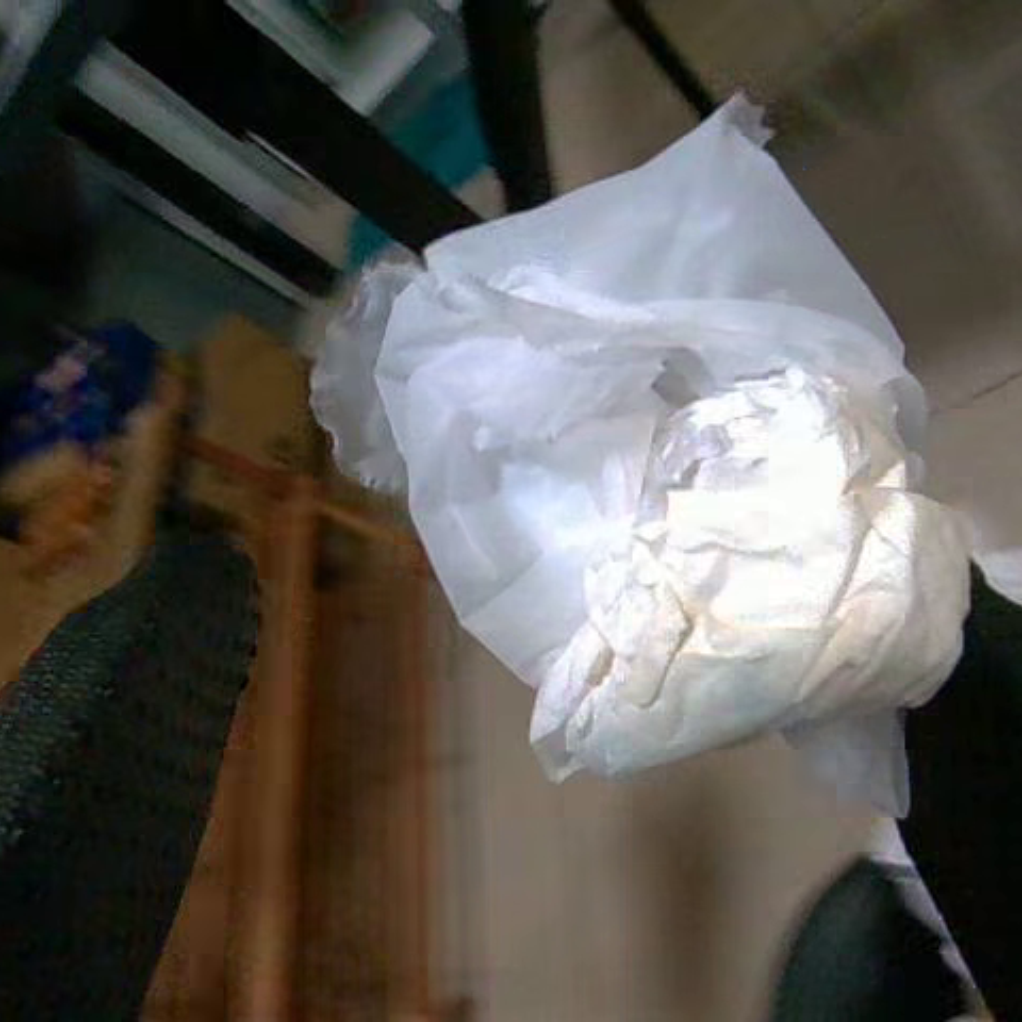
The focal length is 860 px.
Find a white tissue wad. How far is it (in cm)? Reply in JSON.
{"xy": [635, 394], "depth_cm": 8.7}
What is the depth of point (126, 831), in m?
0.067
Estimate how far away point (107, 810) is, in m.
0.065
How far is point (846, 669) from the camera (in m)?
0.069
